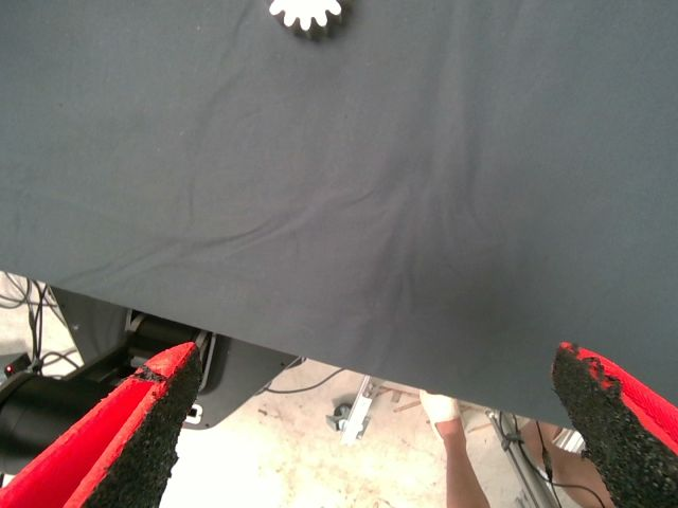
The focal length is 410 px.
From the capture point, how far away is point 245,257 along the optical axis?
0.305 meters

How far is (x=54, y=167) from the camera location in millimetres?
289

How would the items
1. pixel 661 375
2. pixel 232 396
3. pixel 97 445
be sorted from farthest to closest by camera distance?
pixel 232 396, pixel 661 375, pixel 97 445

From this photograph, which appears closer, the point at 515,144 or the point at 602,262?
the point at 515,144

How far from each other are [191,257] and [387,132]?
0.170 m

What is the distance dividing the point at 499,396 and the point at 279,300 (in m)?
0.197

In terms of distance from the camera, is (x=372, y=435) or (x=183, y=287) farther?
(x=372, y=435)

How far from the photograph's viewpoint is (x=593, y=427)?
8.4cm

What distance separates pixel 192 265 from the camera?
0.307m

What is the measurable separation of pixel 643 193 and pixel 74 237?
418 millimetres

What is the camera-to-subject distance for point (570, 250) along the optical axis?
30.0cm

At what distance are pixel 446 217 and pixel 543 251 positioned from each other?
0.078 metres

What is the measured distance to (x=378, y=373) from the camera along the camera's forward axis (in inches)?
13.04

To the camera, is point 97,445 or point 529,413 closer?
point 97,445

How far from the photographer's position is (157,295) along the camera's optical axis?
1.031 ft

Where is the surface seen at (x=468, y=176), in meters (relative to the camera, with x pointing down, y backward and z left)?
(-0.051, -0.286, -0.087)

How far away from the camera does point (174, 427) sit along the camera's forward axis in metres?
0.085

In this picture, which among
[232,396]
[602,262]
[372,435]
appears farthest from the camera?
[372,435]

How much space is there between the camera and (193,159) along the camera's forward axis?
286 mm

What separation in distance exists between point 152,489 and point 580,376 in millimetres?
89

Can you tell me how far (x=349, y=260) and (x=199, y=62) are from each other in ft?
0.556

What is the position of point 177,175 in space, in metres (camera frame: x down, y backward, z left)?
(-0.052, -0.289, 0.120)

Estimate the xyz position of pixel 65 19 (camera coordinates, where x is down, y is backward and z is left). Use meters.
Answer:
(-0.149, -0.262, 0.182)
